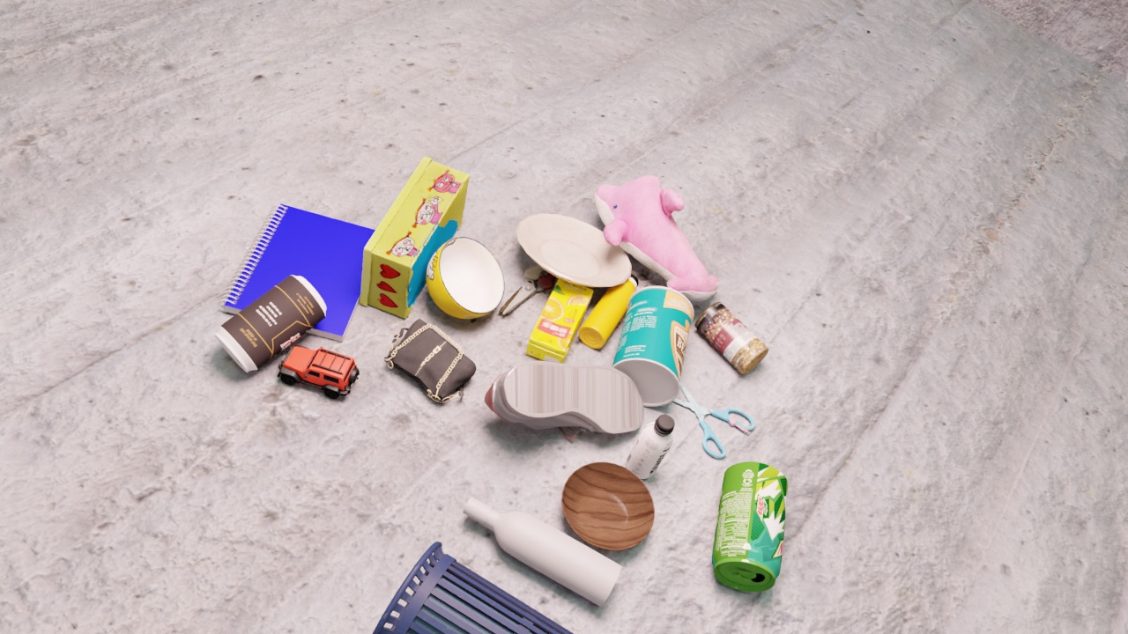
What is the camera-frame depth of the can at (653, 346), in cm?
115.8
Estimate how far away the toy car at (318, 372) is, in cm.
104.5
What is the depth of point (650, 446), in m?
1.020
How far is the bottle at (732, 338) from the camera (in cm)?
123.1
